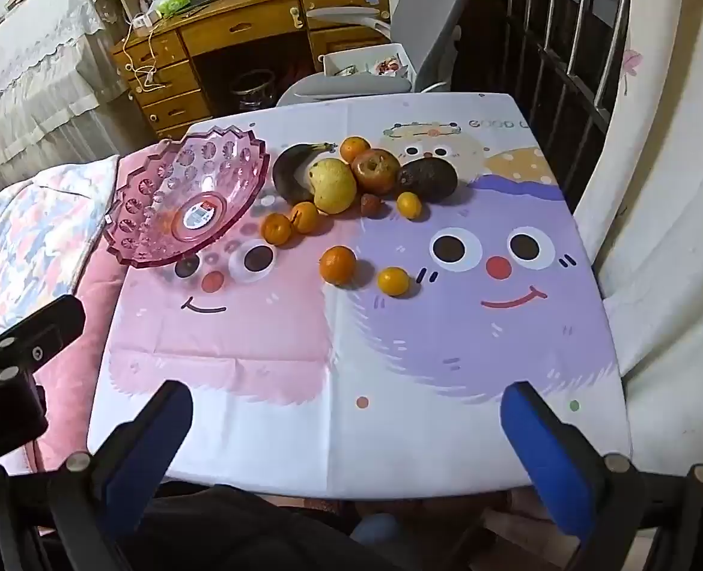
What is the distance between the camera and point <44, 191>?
Roughly 87.6 cm
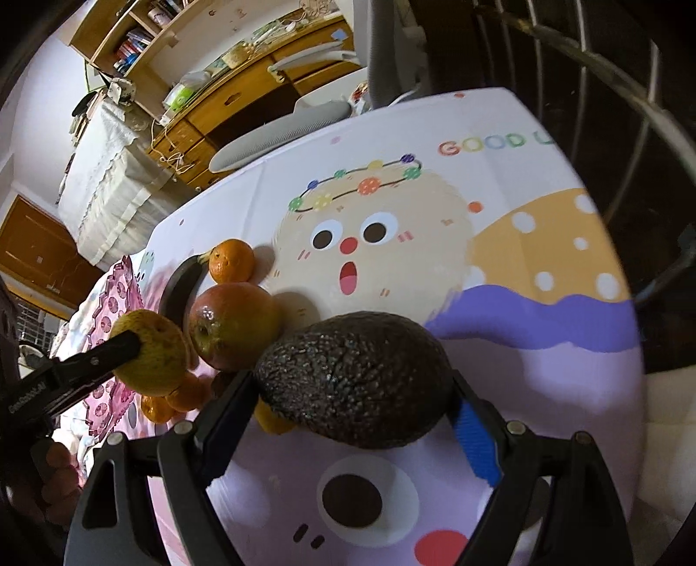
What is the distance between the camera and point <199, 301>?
Roughly 16.8 cm
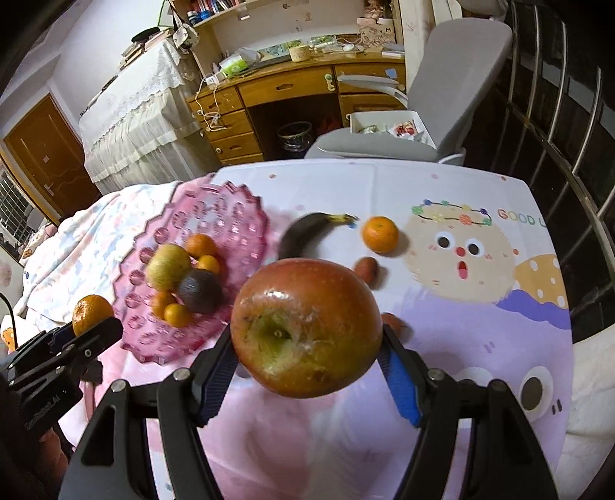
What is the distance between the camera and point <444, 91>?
Roughly 39.1 cm
